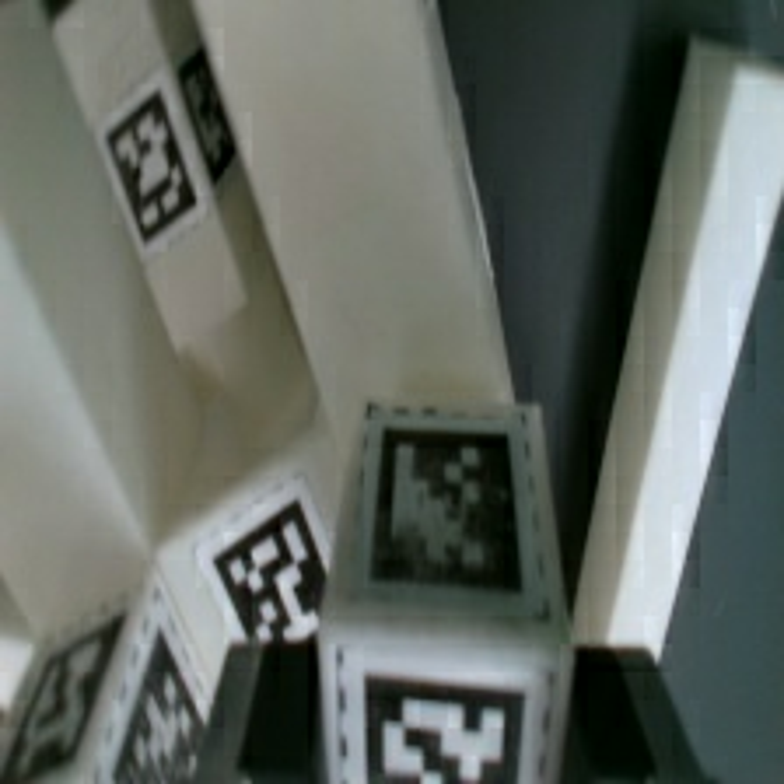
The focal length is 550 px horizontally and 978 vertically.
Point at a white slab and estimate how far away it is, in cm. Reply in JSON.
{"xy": [722, 180], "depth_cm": 15.5}
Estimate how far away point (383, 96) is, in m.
0.082
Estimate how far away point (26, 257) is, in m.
0.093
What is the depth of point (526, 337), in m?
0.199
